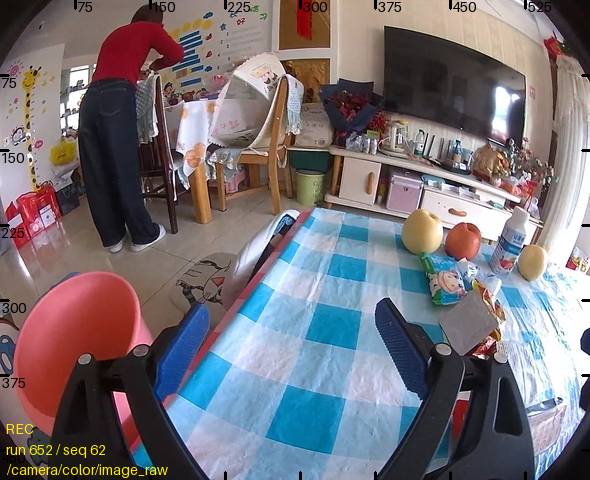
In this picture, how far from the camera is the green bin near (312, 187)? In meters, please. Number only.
1.573

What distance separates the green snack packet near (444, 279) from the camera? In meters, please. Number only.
0.271

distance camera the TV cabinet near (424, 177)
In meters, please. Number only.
1.307

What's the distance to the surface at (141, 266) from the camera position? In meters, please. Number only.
1.018

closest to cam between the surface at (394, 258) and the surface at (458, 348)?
surface at (458, 348)

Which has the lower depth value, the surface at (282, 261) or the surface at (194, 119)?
surface at (282, 261)

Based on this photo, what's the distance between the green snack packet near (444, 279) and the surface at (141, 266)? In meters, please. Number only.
1.272

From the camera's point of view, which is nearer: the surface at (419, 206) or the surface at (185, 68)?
surface at (419, 206)

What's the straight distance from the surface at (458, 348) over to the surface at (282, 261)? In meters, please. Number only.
0.268

